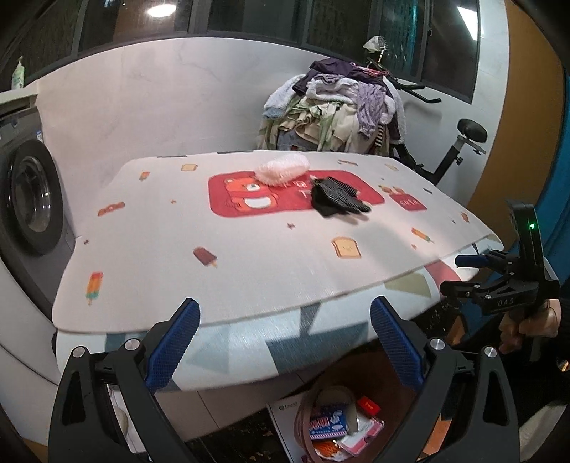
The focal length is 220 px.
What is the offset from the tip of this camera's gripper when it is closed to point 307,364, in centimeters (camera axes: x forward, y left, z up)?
(6.5, -2.5, -9.5)

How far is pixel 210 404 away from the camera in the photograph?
48.1cm

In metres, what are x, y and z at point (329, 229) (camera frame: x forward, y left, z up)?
(0.352, -0.075, 0.012)

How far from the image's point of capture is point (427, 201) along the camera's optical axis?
0.505 meters

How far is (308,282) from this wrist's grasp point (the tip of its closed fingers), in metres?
0.138

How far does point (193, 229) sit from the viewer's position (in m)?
0.310

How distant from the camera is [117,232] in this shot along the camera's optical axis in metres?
0.279

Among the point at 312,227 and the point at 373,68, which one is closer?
the point at 312,227

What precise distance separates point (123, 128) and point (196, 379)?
1.163m

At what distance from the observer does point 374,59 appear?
4.319ft

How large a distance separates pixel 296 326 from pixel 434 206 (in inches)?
20.32

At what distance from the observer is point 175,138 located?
993mm

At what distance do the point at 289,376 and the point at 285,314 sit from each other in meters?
0.504

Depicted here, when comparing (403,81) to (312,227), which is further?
(403,81)

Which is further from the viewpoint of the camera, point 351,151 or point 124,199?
point 351,151

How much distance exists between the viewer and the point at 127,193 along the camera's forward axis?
1.200 ft

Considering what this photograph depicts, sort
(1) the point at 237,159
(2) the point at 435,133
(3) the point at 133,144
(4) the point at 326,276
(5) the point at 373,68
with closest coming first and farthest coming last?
(4) the point at 326,276 → (1) the point at 237,159 → (3) the point at 133,144 → (5) the point at 373,68 → (2) the point at 435,133

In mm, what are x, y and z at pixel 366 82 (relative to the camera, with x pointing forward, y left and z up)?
(869, -428, 798)

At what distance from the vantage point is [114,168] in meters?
0.868

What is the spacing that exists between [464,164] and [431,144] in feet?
0.932

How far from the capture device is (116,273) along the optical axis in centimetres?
22.4

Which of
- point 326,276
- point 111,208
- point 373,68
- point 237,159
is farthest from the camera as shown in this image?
point 373,68

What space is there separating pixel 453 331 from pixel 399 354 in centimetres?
105.7

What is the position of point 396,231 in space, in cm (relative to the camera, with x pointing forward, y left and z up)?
(37.0, -21.0, 0.9)

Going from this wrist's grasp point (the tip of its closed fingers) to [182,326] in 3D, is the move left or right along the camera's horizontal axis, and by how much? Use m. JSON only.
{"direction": "left", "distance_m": 0.048}

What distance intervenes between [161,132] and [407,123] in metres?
1.668

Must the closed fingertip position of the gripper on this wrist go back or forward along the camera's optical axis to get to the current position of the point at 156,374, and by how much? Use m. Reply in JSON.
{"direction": "back", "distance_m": 0.071}
